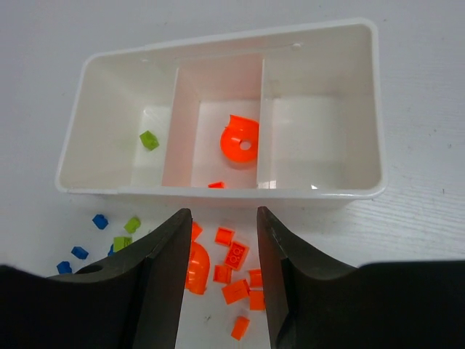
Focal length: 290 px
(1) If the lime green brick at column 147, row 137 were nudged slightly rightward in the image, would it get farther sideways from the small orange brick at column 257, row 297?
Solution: no
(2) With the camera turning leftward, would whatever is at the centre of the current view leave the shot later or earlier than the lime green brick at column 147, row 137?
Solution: earlier
